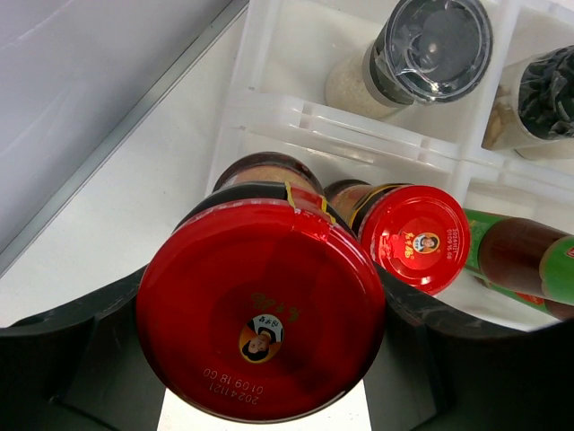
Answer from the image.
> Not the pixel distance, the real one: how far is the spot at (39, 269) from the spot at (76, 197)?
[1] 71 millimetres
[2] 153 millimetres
1
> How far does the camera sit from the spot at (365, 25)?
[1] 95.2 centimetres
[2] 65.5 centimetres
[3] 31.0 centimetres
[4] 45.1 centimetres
3
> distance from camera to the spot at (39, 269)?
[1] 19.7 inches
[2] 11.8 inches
2
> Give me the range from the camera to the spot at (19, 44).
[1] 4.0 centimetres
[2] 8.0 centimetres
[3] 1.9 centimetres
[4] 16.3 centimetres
4
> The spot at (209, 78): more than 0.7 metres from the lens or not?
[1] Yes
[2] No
2
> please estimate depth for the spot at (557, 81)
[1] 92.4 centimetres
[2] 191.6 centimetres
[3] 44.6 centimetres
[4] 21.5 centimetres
4
